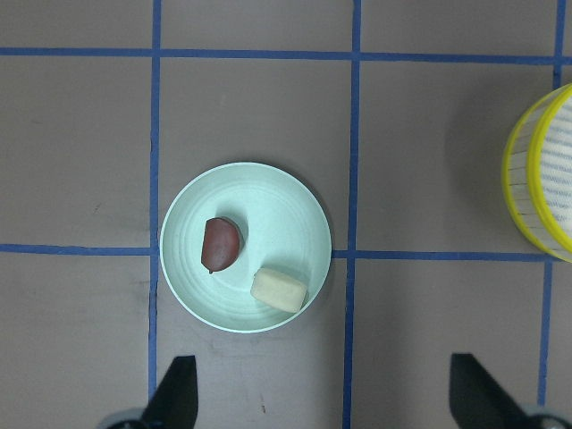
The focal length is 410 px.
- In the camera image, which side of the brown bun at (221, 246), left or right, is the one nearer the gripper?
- right
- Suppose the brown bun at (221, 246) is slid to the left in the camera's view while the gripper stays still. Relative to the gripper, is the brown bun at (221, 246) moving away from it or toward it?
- away from it
